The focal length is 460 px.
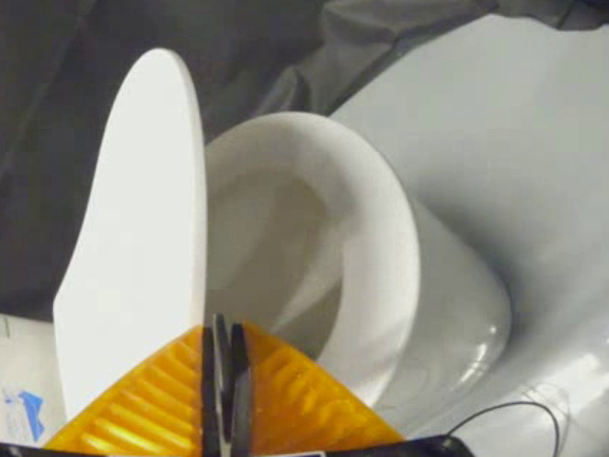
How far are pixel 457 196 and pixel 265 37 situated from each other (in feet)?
1.886

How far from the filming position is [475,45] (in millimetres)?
920

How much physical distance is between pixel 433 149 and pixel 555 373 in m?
0.565

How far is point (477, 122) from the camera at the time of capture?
0.863 metres

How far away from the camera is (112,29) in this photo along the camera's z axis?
78.5 cm

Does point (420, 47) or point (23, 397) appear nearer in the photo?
point (23, 397)

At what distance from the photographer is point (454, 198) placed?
847 millimetres

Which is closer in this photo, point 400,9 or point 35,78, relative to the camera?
point 35,78

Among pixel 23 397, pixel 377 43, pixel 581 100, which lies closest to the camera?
pixel 23 397

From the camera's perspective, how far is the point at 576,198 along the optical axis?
66.9 centimetres

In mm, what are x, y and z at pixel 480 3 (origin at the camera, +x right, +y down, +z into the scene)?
(429, -552, 878)

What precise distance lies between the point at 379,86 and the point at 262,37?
329 millimetres

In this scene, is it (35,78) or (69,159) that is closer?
(35,78)

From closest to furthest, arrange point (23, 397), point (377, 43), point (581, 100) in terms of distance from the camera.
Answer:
point (23, 397) < point (581, 100) < point (377, 43)

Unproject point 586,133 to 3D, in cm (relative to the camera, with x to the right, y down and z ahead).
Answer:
(50.4, -15.6, 68.2)

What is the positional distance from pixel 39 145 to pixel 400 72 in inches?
34.46

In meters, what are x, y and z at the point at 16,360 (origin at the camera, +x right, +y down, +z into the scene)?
(-0.363, 0.222, 0.503)

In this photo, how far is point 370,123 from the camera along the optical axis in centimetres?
107.3

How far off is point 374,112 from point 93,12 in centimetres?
69.3

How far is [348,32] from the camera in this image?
97.3 centimetres

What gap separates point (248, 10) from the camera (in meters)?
0.872

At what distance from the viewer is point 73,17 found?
0.722m

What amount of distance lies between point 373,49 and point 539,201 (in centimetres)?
57.1
